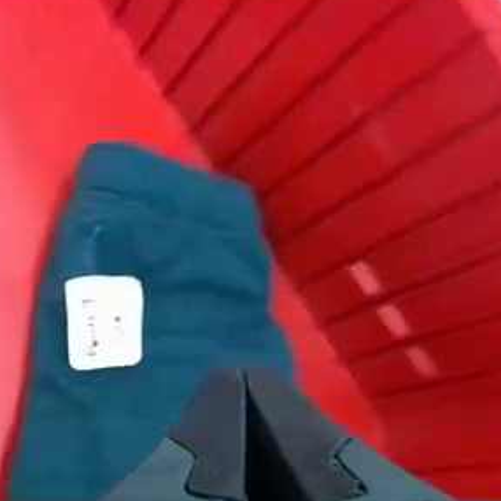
> Before I do anything, I need to know how wide the white tag is. Reply in plain English.
Width-wise, the white tag comes in at 3.8 centimeters.
> The dark garment at (x=158, y=221) from the white tag at (x=104, y=298), distance? Reply in plain English.
The actual distance between the dark garment at (x=158, y=221) and the white tag at (x=104, y=298) is close to 5.6 centimeters.
